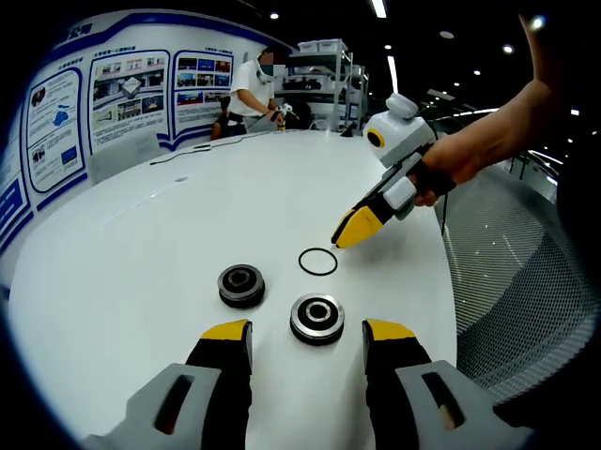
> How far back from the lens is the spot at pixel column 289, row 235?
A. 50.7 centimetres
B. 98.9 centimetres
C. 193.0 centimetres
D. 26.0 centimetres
D.
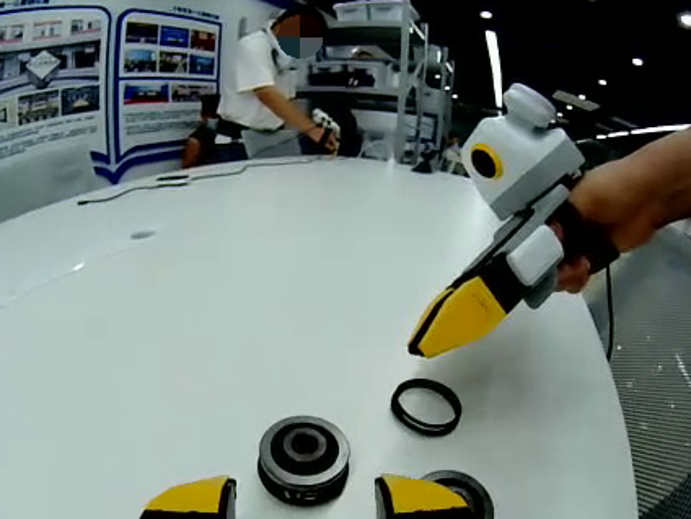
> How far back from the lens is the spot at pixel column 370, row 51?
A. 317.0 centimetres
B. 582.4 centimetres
A.
